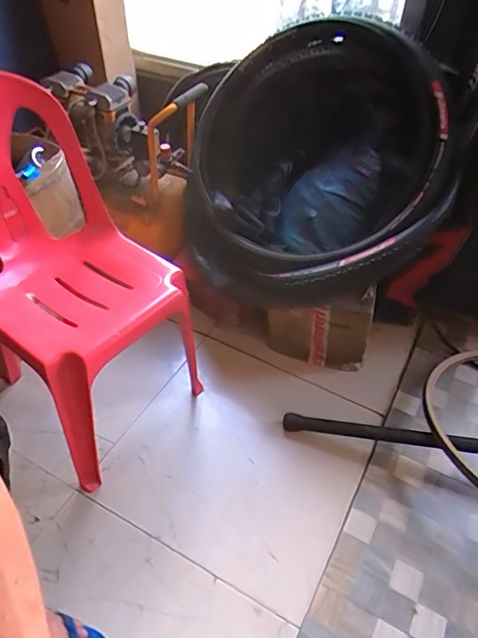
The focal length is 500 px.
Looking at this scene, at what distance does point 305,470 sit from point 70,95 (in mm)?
1221

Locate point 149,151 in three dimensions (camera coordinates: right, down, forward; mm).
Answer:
(-248, -464, 1399)

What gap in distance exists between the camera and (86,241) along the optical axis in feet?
3.875

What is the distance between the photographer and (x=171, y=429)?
4.432 ft

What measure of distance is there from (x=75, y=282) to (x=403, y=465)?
0.912 m

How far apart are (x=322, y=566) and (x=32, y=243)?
969 mm

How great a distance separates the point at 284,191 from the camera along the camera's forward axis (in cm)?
139.2

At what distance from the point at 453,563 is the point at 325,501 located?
301 millimetres

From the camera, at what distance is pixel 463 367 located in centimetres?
145.6

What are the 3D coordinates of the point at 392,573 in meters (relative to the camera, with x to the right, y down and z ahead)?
(0.335, 0.555, 1.098)

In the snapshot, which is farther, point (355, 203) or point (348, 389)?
point (348, 389)

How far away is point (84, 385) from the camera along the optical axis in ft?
3.314

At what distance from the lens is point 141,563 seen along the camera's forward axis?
1.105m

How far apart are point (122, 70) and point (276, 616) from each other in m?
1.536

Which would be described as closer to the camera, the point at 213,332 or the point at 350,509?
the point at 350,509

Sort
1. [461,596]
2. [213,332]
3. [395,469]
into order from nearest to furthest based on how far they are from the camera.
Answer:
[461,596], [395,469], [213,332]

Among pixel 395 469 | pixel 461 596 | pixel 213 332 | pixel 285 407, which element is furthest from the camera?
pixel 213 332

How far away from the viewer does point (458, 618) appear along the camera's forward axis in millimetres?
1038

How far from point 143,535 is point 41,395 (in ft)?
1.390

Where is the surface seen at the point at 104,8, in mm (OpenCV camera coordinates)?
(-388, -895, 1454)

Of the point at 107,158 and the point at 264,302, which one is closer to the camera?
the point at 264,302

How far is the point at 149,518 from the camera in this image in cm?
117.5

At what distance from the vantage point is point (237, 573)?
3.587ft
